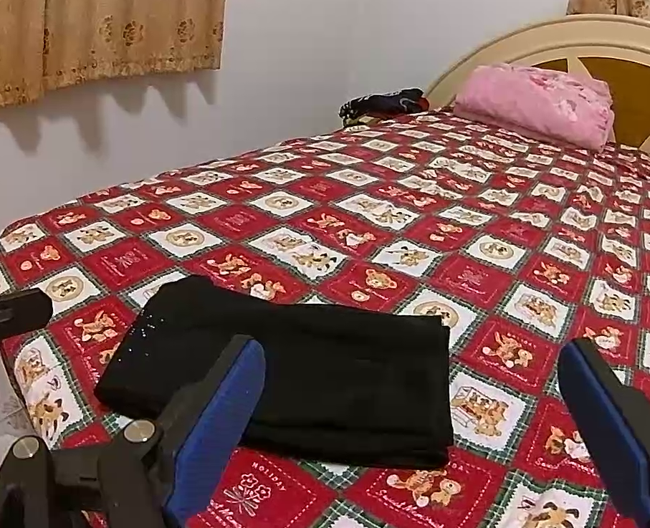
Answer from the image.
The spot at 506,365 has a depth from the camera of 16in.
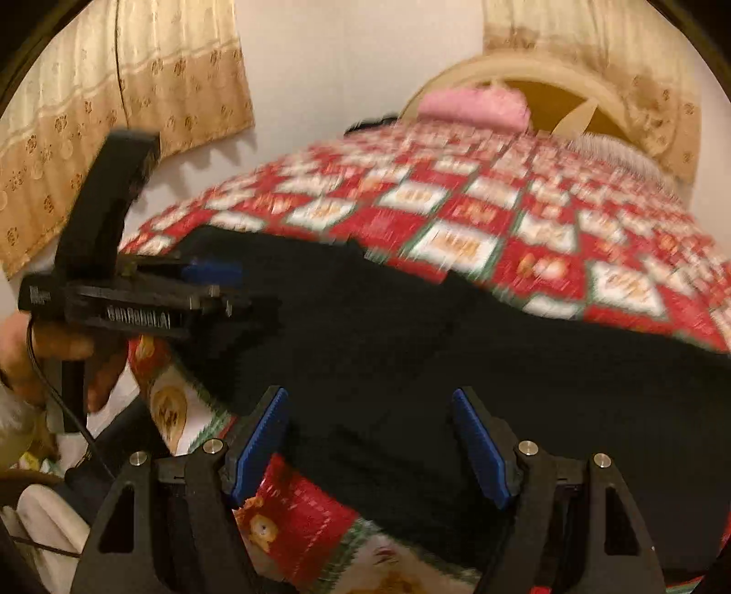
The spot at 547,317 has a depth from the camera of 7in.
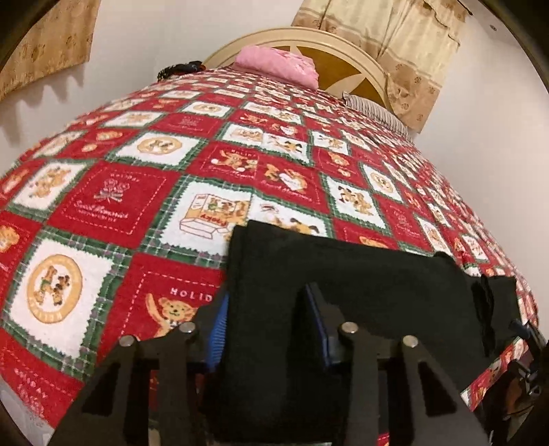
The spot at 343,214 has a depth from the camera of 8in.
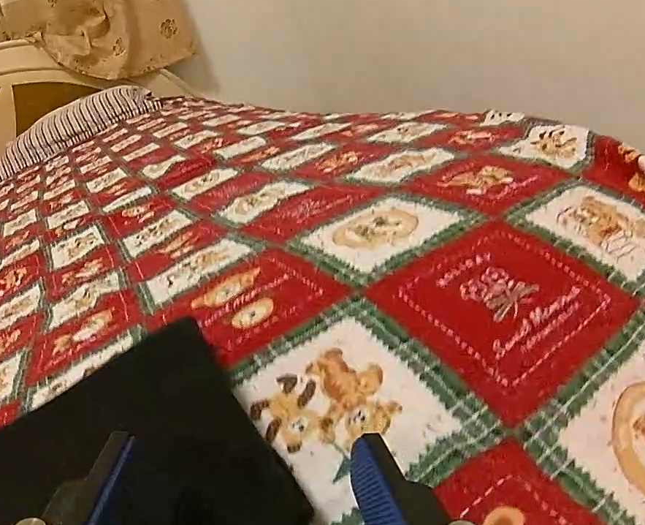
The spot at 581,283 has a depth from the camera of 7in.
